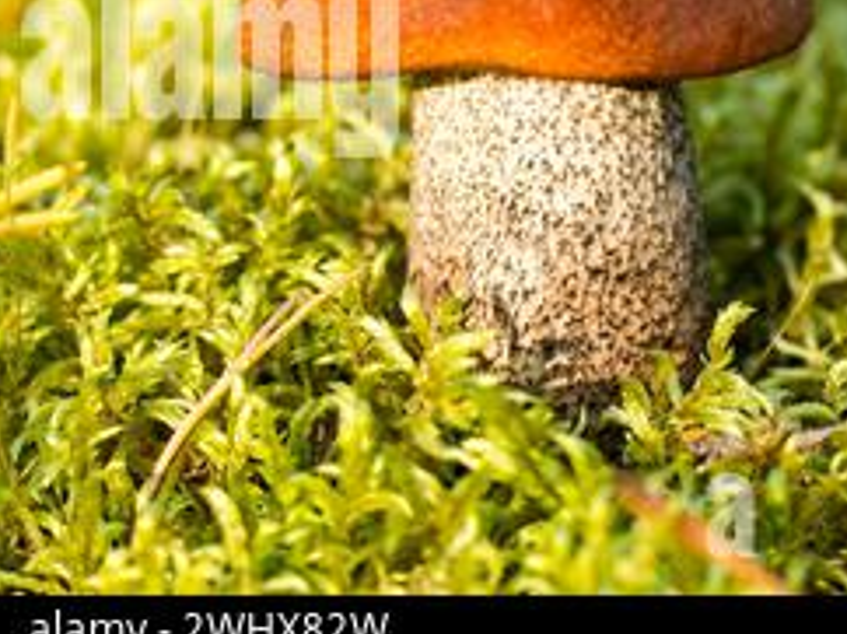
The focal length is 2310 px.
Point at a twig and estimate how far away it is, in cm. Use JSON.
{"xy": [232, 376], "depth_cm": 31.4}
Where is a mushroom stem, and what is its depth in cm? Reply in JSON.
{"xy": [561, 225], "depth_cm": 32.5}
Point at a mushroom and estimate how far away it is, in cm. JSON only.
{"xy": [544, 40], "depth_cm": 29.5}
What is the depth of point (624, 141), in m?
0.325
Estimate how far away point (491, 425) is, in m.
0.296
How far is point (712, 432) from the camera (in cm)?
31.5
